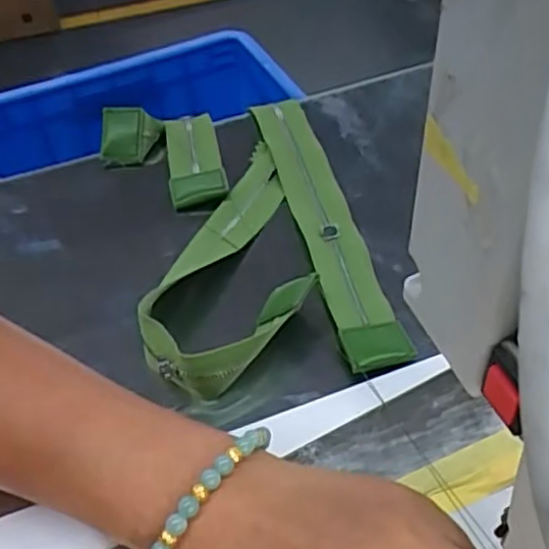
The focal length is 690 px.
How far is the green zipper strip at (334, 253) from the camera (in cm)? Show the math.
Edge pixels: (267, 105), (386, 368)
Actual size: about 17.0 cm
Size in the image = sqrt((386 - 267)^2 + (368 - 105)^2) = 289 px
Depth = focal length * actual size / size in the image = 690 * 17.0 / 289 = 40.6 cm
